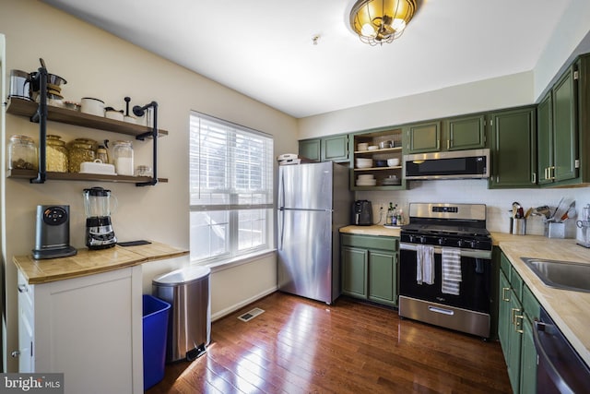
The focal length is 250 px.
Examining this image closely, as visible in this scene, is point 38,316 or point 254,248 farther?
point 254,248

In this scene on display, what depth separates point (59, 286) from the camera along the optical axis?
120cm

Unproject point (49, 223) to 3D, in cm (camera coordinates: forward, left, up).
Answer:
(149, 145, -16)

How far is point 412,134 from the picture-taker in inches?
121

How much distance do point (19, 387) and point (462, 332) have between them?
325 centimetres

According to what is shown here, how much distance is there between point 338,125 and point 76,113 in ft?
9.60

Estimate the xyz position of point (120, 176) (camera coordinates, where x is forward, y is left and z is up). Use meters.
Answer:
(1.75, 1.21, 0.14)

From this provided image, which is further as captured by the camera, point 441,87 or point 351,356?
point 441,87

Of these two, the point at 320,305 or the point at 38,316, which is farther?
the point at 320,305

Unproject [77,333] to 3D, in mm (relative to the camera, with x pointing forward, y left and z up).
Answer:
(1264, 1087, -683)

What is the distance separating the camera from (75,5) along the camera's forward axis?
164 centimetres

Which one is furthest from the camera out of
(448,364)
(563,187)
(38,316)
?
(563,187)

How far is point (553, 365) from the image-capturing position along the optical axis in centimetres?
84

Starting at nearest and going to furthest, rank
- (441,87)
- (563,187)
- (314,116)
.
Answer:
(563,187) → (441,87) → (314,116)

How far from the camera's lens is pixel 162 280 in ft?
6.57

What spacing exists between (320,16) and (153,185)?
72.3 inches

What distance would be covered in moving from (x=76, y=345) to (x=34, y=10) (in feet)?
6.55

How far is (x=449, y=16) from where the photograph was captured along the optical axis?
1.71 metres

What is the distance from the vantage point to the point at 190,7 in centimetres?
165

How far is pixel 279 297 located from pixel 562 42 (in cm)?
349

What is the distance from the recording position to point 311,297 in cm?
322

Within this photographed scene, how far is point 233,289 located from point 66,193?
71.0 inches

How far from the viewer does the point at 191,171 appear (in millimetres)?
2514
